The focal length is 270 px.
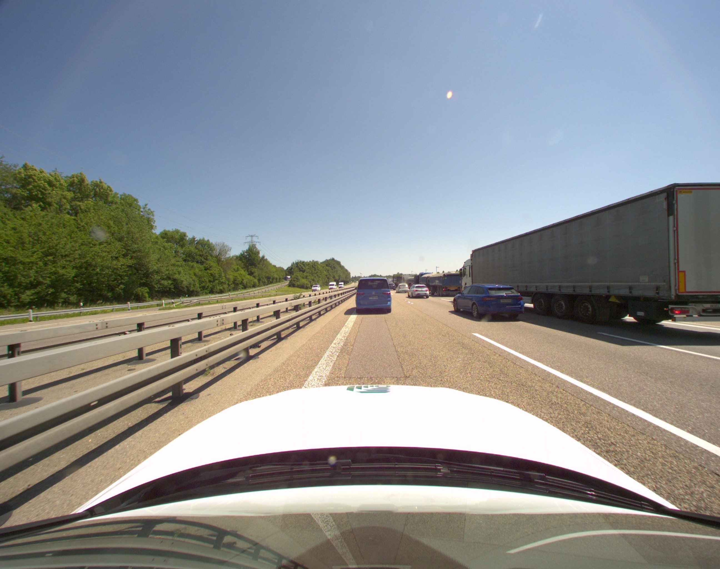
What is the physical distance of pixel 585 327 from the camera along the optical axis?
28.9 feet

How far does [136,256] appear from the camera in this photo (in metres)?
42.2

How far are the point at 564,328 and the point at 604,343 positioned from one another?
7.44ft

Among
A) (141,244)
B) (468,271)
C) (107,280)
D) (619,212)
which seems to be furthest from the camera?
(141,244)

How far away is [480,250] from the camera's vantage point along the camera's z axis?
1905 cm

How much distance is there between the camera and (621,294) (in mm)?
8311

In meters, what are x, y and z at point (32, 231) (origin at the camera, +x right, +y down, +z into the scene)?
(-31.99, -4.90, 25.91)

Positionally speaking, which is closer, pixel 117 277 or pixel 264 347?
pixel 264 347

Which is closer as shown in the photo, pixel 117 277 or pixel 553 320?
pixel 553 320

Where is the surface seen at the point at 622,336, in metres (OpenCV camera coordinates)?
(6.94, 1.42, 7.26)

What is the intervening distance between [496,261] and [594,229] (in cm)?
721

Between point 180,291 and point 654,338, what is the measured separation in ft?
206

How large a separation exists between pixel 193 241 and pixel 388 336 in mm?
72431

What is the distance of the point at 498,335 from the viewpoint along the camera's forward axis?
25.1 ft

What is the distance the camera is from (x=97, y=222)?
32.7 metres

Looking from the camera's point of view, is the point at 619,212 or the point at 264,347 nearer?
the point at 264,347

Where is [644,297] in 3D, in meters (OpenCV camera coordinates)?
(8.51, 0.43, 8.21)

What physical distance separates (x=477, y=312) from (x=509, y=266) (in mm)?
5398

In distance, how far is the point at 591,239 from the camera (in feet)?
30.8

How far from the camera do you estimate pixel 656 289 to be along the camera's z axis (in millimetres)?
7248

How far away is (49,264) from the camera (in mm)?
27661

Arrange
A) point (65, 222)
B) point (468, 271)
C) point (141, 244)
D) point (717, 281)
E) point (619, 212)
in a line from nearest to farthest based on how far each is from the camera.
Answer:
point (717, 281) < point (619, 212) < point (468, 271) < point (65, 222) < point (141, 244)

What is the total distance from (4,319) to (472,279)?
35962 mm
